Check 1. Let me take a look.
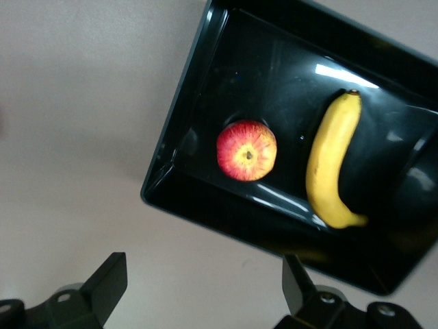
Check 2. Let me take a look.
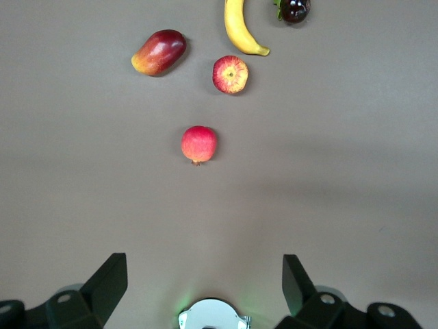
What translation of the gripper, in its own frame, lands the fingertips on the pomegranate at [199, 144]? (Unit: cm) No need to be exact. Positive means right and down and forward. -4, -8, 40
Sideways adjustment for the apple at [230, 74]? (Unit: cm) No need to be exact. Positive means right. 3
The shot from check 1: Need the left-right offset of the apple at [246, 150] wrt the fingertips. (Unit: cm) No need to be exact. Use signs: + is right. 4
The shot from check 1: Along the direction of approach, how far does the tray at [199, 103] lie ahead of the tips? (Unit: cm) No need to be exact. 20
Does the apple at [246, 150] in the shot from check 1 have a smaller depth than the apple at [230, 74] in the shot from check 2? yes
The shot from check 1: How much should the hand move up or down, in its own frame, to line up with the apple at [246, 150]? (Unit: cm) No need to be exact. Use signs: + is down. -7
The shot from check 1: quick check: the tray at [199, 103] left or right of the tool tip left
